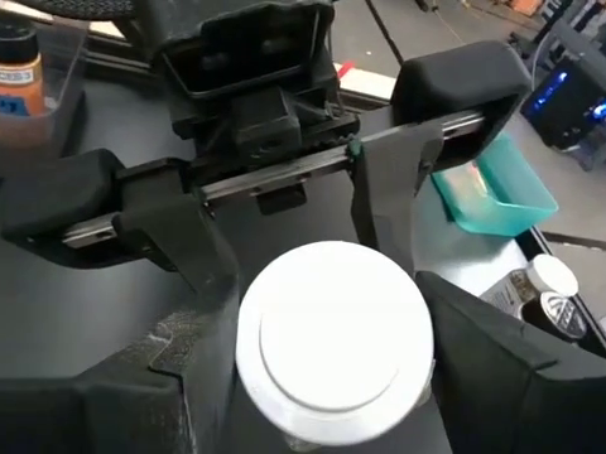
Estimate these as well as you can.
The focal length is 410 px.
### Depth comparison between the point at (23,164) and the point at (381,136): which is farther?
the point at (23,164)

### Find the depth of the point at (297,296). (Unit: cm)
about 9.5 centimeters

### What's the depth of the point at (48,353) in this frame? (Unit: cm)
about 29.1 centimeters

